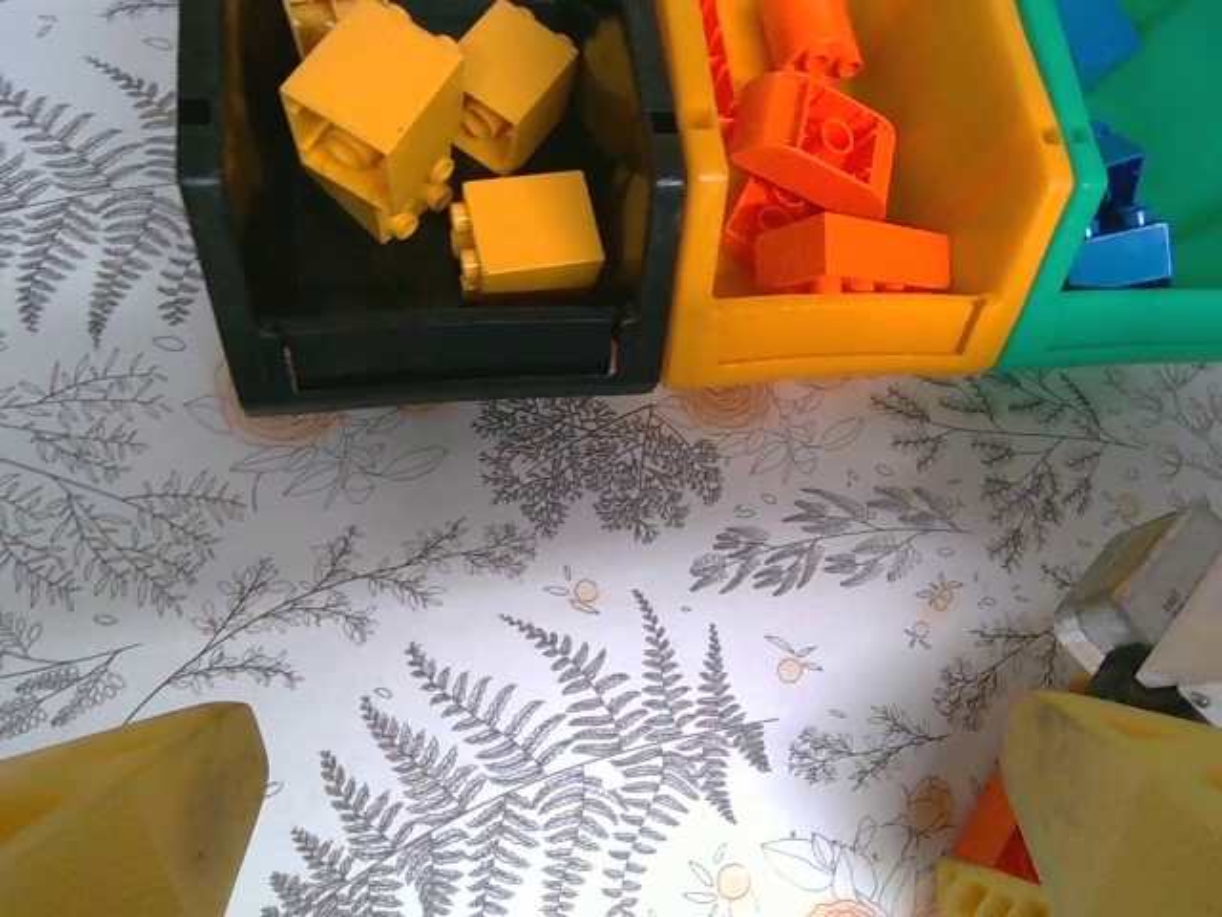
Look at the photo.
Would cropping away the right half of the photo leave the small blue brick @ column 1121, row 258 in it? Return JSON.

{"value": "no"}

To group a napkin with the red-orange lego @ column 808, row 138, which side of the photo, right or left, should it be placed on? Return JSON.

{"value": "right"}

Does a band rising from the image's bottom edge touch the blue lego @ column 1100, row 33 before it touches the small blue brick @ column 1121, row 258? Return JSON.

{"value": "no"}

To put the red-orange lego @ column 808, row 138 on the opposite side of the blue lego @ column 1100, row 33 in the camera's view, should it be moved right or left? Return JSON.

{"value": "right"}

Is the horizontal gap from the blue lego @ column 1100, row 33 to the left edge bigger than half the image width? Return JSON.

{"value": "yes"}

